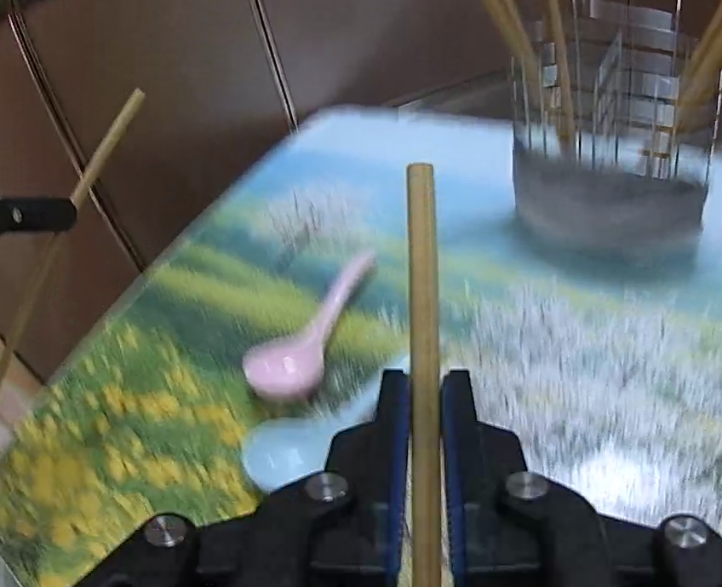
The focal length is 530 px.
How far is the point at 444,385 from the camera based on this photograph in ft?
0.385

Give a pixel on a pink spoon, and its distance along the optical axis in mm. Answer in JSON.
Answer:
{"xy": [306, 344], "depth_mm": 347}

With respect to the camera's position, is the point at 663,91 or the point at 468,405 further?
the point at 663,91

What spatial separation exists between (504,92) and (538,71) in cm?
40.1

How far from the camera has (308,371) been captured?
32.1cm

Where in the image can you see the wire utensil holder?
(612,182)

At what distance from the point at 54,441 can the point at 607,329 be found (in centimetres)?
41.4

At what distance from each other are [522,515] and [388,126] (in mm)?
525

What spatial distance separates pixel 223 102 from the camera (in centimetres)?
56.9

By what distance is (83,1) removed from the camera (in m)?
0.436

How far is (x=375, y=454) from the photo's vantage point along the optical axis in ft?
0.300

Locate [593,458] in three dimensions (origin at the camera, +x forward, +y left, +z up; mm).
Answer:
(253, -122, -92)

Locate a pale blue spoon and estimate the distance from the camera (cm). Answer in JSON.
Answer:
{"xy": [284, 451], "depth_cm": 28.7}

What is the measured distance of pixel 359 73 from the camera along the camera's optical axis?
60.4 centimetres

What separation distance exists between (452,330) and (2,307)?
62.9 centimetres

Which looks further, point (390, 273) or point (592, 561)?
point (390, 273)

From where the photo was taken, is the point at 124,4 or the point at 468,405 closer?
the point at 468,405

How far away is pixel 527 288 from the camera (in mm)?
349

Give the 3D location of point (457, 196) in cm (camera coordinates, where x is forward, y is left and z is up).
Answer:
(44.0, -8.3, 8.3)

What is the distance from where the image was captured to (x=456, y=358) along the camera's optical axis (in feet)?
1.066
